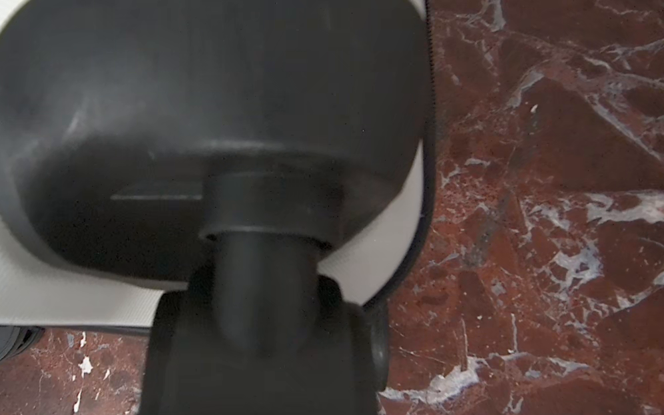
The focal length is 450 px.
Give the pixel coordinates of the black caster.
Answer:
[261,390]

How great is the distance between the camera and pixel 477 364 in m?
0.299

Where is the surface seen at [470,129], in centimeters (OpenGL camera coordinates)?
(8.7, 4.9, -31.7)

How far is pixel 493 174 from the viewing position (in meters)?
0.314

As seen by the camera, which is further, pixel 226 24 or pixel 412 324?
pixel 412 324

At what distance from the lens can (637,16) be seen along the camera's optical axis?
32.8cm

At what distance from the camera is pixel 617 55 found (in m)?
0.325

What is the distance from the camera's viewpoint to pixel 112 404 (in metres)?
0.289

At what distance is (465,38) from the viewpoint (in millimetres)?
325

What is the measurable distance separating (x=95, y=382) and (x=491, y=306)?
0.261m

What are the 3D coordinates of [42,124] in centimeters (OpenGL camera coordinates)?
(-4.5, 1.2, -6.2)

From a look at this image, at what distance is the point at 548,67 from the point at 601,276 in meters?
0.126

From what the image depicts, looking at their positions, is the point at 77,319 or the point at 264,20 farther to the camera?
the point at 77,319

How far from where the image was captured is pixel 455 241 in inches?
12.13

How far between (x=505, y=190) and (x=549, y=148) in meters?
0.038

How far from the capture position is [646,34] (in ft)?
1.072

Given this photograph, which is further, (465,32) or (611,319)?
(465,32)

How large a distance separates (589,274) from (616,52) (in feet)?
0.445
